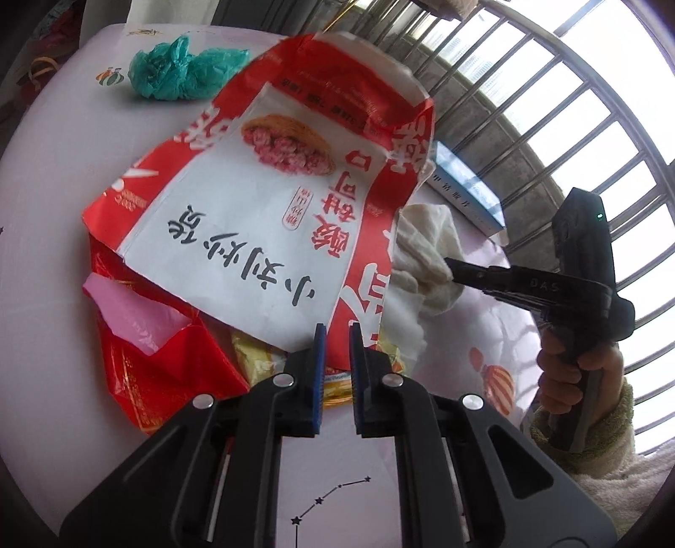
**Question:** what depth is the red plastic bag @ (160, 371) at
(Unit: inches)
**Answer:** About 3.5 in.

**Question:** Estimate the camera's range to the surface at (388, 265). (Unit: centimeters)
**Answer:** Roughly 16.4 cm.

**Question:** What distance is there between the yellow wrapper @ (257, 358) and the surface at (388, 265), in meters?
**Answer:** Roughly 0.098 m in a straight line.

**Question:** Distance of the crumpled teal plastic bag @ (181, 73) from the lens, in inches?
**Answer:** That's 5.4 in.

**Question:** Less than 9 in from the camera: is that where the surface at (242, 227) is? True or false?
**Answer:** True

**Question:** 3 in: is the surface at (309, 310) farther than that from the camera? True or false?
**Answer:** True

